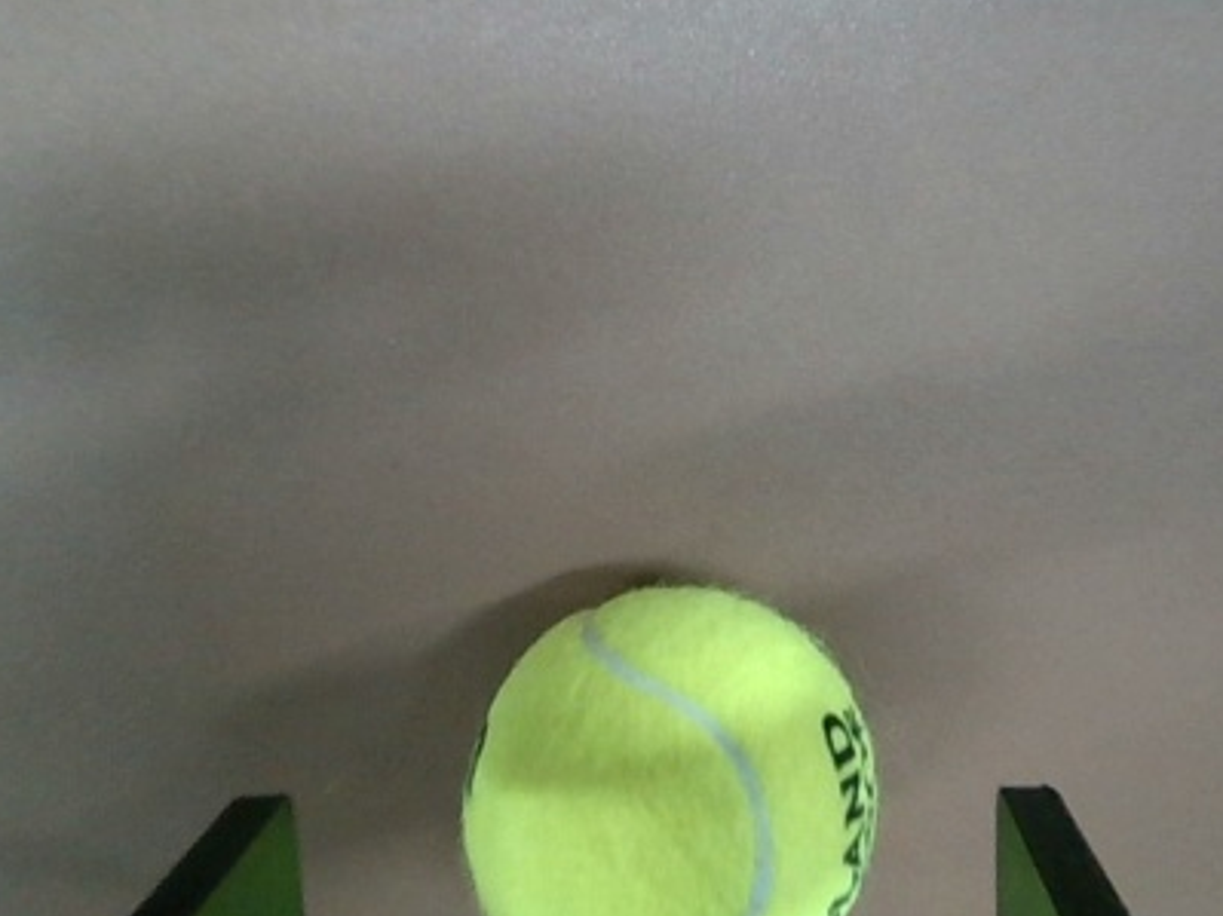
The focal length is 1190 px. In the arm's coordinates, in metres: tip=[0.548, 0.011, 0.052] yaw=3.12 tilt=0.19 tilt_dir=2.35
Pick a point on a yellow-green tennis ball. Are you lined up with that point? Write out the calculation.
Yellow-green tennis ball: at (669, 807)
Going straight down, the gripper lands at: (649, 811)
Error right in the picture ~ 0.002 m
Error up in the picture ~ 0.000 m
Picture right, in the arm's axes = (cos(yaw), sin(yaw)) = (cos(3.12), sin(3.12)) = (-1.000, 0.022)
Picture up, in the arm's axes = (-sin(yaw), cos(yaw)) = (-0.022, -1.000)
Move = error right * picture right + error up * picture up = 0.002 * (-1.000, 0.022) + 0.000 * (-0.022, -1.000) = (-0.002, 0.000) m
New position = tip + move = (0.548, 0.011) + (-0.002, 0.000) = (0.546, 0.011) m
Distance to move = sqrt((-0.002)**2 + 0.000**2) = 0.002 m
Lined up (within 0.02 m)? 0.002 < 0.02, so yes
